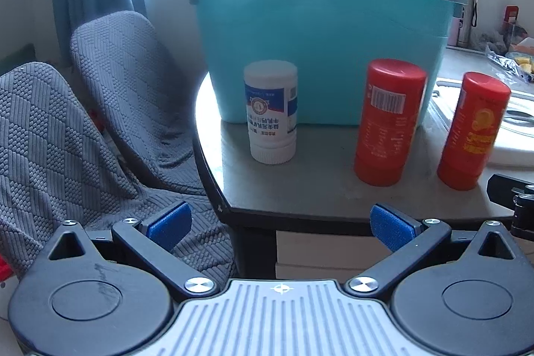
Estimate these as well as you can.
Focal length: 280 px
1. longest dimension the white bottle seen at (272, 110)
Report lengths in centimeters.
Around 10.2 centimeters
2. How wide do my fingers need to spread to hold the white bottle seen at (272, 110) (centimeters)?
Around 4.7 centimeters
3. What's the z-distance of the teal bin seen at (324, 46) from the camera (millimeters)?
Around 277 millimeters
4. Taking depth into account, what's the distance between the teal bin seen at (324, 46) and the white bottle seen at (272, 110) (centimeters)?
Around 9.1 centimeters
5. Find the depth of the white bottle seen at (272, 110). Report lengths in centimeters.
Around 24.8 centimeters
